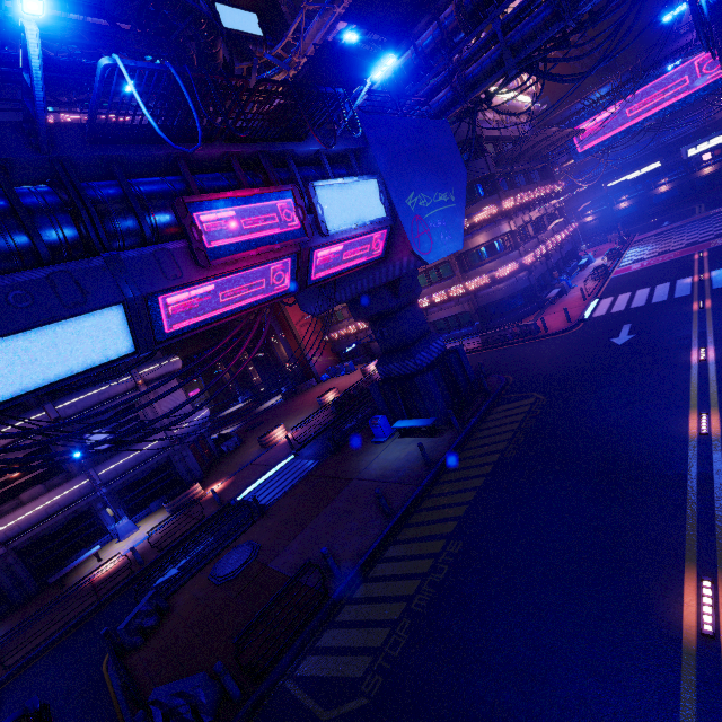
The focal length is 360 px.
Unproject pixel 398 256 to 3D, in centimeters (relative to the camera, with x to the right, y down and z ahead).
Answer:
(155, -429, 1485)

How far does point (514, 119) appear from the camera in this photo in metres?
34.0

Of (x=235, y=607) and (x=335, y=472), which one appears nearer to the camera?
(x=235, y=607)

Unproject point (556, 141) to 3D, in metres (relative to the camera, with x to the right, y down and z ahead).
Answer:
(18.55, -20.80, 34.22)

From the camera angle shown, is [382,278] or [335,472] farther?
[335,472]

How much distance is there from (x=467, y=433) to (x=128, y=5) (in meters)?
22.2

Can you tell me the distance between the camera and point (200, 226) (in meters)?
8.50

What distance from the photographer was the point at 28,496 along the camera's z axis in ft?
68.1

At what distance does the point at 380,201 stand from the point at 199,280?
765cm

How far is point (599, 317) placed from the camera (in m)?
22.9

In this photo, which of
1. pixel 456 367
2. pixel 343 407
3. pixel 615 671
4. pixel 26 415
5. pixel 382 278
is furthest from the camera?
pixel 343 407

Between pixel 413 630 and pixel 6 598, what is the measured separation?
79.7 ft

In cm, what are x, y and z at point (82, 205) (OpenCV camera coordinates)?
(-557, -311, 723)

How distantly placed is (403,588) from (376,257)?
1146cm

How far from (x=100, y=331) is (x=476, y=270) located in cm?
2738

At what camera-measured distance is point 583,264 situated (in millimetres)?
37562

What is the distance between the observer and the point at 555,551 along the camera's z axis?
349 inches

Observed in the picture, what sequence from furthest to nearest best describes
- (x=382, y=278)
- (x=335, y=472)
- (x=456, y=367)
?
(x=456, y=367) → (x=335, y=472) → (x=382, y=278)

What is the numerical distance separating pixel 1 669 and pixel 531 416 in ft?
77.9

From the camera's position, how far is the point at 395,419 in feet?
65.4

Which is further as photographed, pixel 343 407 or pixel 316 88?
pixel 343 407

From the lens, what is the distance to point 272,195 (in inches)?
392

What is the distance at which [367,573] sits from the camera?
1091 centimetres
